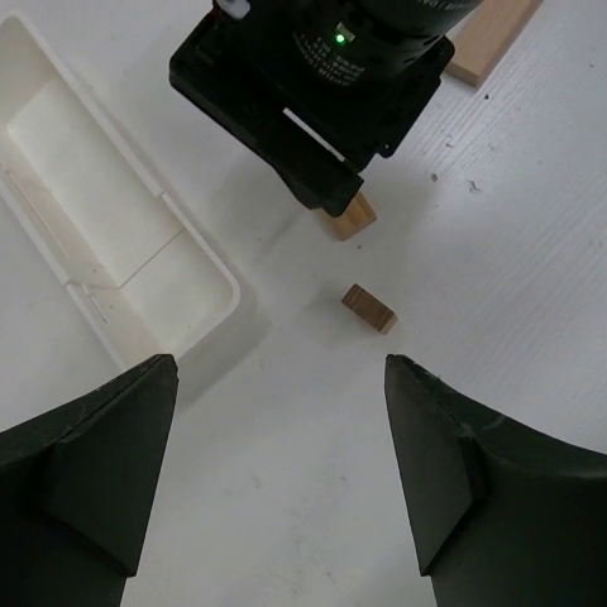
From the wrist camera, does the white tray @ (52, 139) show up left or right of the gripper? left
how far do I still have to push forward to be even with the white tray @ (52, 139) roughly 296 millimeters
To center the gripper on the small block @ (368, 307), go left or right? right
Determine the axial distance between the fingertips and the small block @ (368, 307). roughly 103 millimeters
